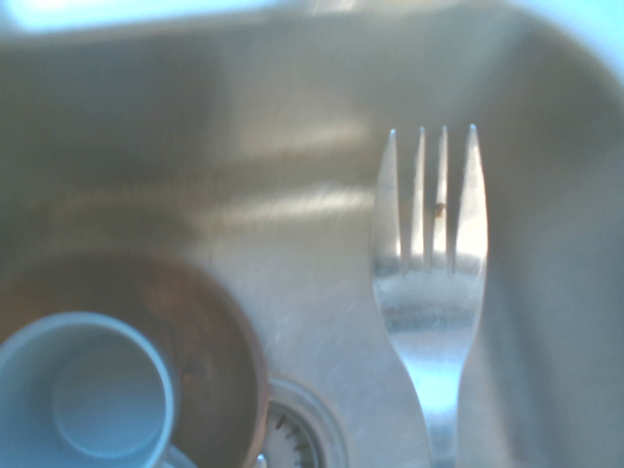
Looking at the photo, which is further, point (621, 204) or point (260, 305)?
point (260, 305)

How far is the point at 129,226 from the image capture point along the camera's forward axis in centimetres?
39.9

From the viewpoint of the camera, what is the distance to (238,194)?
40.1cm

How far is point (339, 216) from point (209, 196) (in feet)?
0.296

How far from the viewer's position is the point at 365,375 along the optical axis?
0.382m

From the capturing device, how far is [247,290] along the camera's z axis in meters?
0.392

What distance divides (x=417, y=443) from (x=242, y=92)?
239 mm

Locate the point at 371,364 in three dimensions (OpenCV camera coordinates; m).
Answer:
(0.039, 0.084, 0.384)

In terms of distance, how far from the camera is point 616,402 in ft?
0.911

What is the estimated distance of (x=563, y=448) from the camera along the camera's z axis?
329mm

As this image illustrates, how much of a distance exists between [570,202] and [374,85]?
0.371ft

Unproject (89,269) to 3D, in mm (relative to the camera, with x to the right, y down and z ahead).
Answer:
(-135, 21, 360)

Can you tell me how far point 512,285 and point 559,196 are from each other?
0.091 metres

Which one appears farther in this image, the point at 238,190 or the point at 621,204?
the point at 238,190

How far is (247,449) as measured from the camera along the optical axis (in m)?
0.331

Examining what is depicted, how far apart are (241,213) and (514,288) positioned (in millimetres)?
183

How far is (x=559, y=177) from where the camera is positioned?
0.284 m

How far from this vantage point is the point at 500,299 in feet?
1.249

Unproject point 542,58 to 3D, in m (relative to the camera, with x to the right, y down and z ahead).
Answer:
(0.098, -0.076, 0.254)

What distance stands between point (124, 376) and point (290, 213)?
14.8 centimetres
